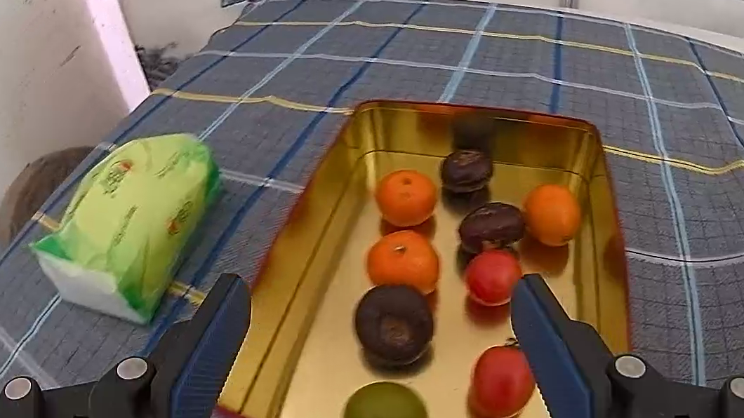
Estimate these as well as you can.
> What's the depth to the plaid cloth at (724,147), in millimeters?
Its depth is about 312 mm.
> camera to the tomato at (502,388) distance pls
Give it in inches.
Close to 6.6 in.
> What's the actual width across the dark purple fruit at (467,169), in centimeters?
Just about 3.6 cm.
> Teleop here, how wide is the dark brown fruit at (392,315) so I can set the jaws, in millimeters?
I'd estimate 38 mm.
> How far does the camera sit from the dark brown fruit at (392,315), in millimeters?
Somewhere near 200 mm.
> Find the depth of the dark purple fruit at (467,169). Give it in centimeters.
Estimated at 28.9 cm.
